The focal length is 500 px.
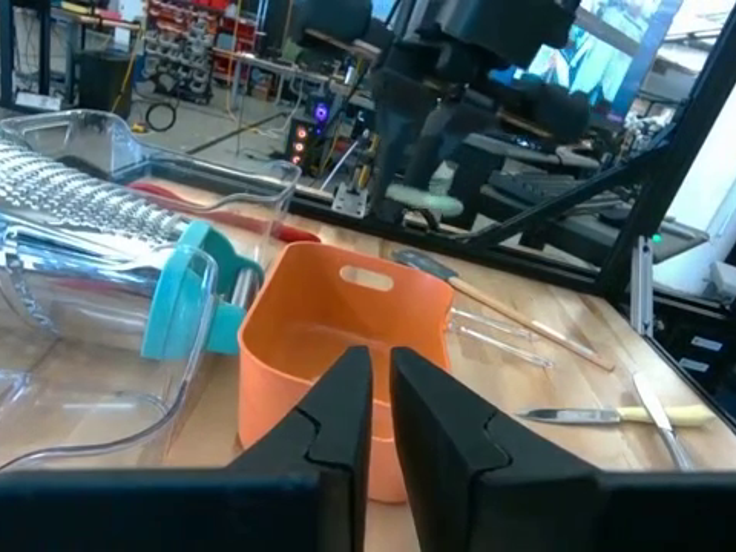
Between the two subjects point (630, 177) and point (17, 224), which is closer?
point (17, 224)

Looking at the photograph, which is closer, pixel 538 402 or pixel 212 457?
pixel 212 457

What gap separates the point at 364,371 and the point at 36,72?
393.0 cm

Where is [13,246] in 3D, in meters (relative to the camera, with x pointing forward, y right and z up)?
(0.292, -0.220, 0.019)

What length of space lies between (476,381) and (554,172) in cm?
62.0

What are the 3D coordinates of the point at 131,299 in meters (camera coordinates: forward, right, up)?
(0.304, -0.150, -0.015)

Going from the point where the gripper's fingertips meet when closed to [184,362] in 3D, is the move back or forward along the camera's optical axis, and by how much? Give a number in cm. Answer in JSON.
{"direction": "forward", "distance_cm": 19.2}

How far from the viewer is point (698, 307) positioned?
0.777 meters

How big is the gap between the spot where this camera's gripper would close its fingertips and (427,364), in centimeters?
1.6

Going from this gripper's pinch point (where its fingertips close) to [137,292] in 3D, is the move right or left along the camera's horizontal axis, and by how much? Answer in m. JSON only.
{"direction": "left", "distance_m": 0.149}

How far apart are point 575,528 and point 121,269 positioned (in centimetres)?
31.4

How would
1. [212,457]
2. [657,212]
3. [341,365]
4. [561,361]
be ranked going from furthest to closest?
[657,212]
[561,361]
[212,457]
[341,365]

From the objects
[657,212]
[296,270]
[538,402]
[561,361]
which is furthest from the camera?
[657,212]

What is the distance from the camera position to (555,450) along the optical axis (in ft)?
0.213

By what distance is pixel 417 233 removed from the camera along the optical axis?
0.741m

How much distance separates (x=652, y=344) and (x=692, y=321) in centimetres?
16.0

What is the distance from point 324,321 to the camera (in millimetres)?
430

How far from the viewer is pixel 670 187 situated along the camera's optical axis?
71.0 cm

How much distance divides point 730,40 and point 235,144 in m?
2.825

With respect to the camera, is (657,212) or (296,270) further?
(657,212)

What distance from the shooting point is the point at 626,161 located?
28.31 inches

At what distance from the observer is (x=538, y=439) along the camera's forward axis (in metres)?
0.067

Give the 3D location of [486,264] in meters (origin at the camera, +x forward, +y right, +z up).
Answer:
(0.750, 0.175, 0.017)

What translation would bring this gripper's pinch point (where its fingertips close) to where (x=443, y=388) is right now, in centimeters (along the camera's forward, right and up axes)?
(-2.6, 0.9, 0.1)

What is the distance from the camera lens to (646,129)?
735 millimetres

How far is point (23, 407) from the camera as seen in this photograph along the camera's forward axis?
0.280m
